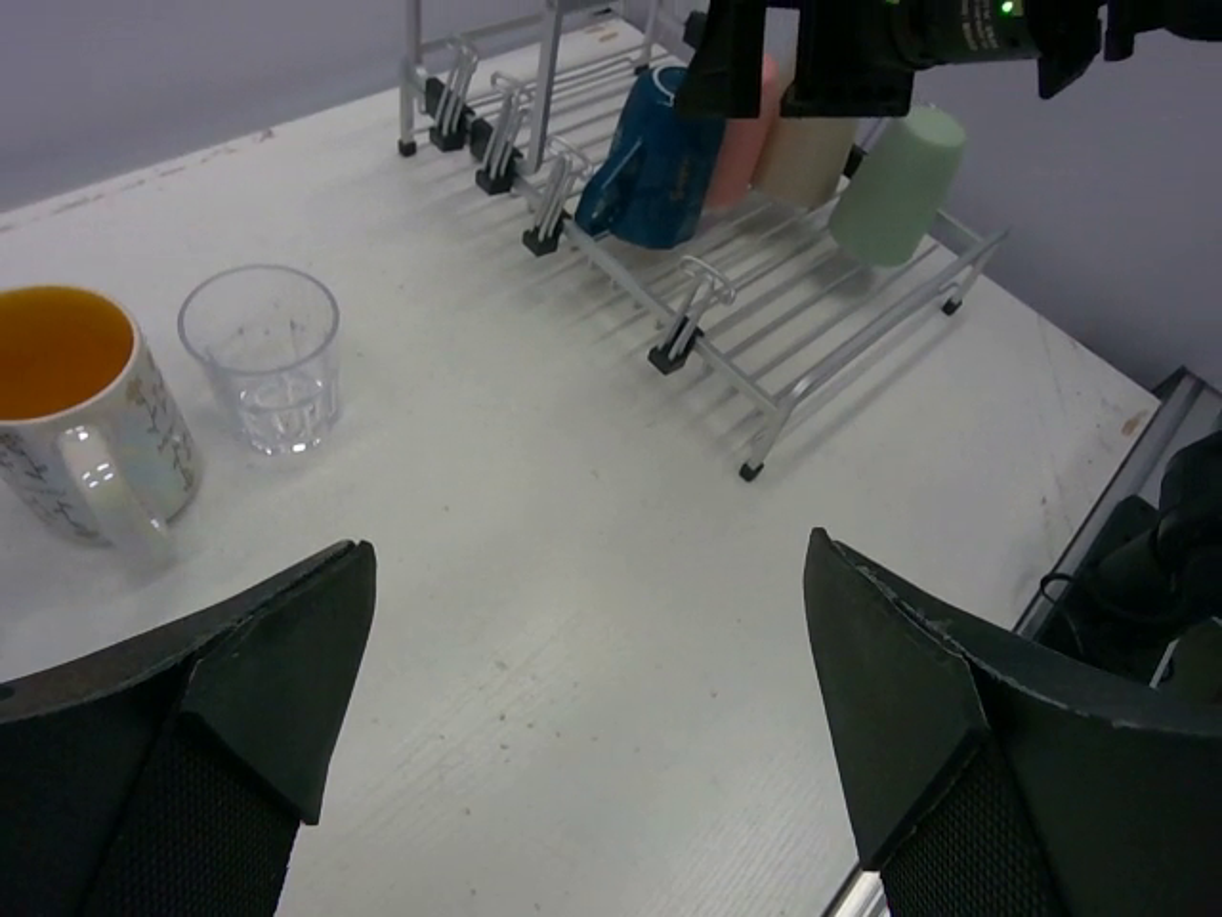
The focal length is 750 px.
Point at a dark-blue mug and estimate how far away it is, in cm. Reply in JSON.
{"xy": [646, 191], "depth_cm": 53.3}
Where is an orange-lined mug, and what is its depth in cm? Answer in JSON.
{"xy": [100, 457], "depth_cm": 33.1}
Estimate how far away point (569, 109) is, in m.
0.728
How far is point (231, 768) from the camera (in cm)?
9.5
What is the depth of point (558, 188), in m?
0.513
